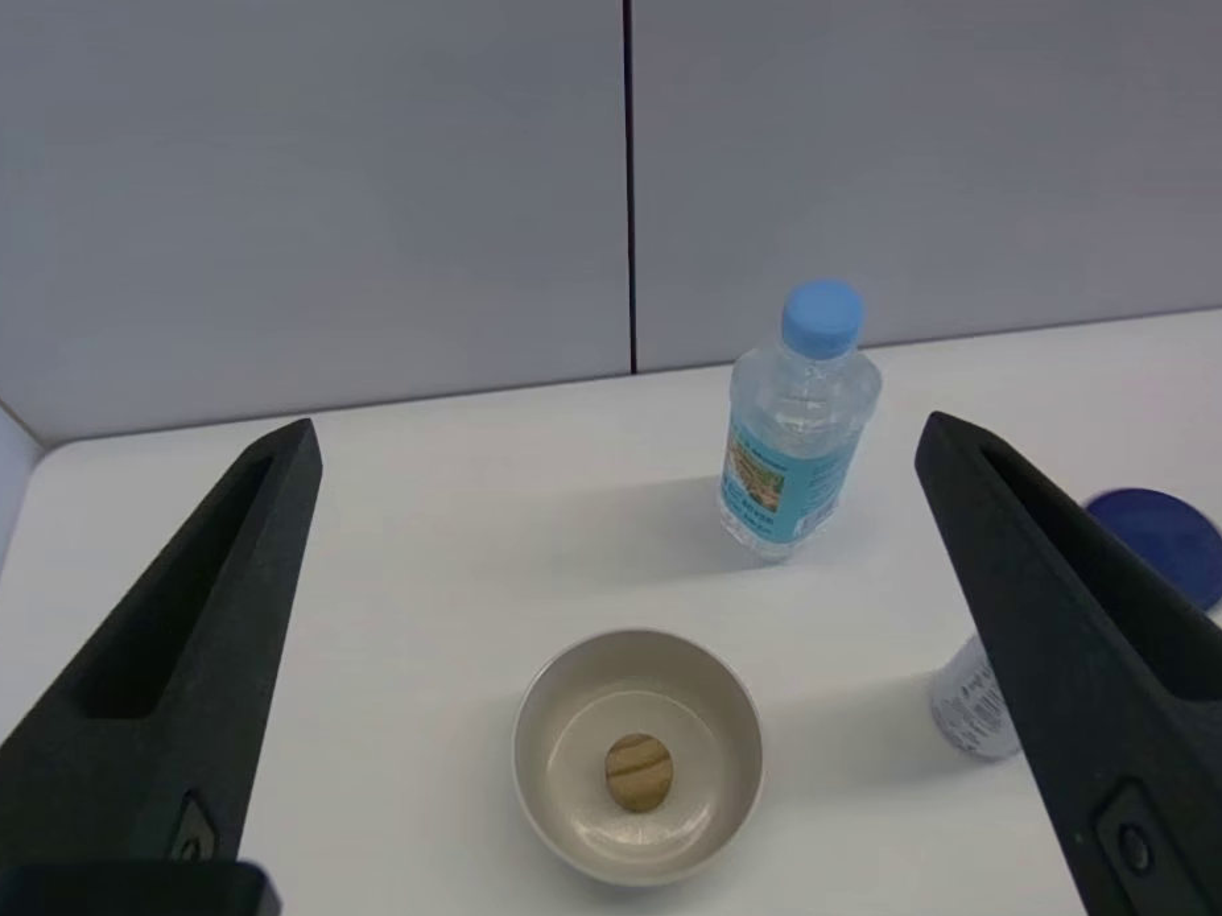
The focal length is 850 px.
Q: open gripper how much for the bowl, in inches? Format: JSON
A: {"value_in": 4.6}
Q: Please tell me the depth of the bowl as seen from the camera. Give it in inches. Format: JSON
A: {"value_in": 16.3}
